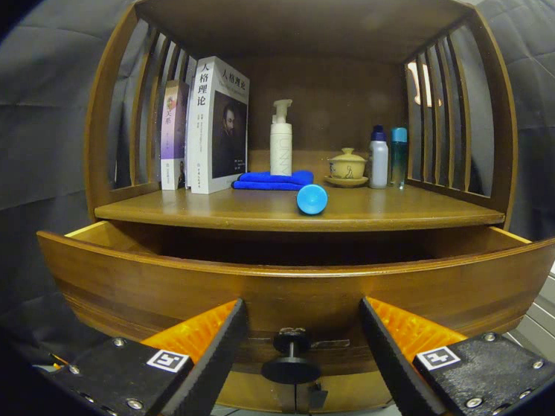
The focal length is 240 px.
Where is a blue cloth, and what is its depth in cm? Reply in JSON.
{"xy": [255, 181], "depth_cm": 42.6}
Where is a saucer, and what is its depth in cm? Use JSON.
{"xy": [348, 183], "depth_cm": 45.4}
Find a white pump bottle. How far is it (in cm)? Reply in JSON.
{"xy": [282, 132], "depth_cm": 45.3}
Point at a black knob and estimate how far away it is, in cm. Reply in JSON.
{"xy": [289, 370], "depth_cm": 10.3}
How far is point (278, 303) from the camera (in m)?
0.14
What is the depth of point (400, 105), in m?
0.54
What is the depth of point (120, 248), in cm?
25.6
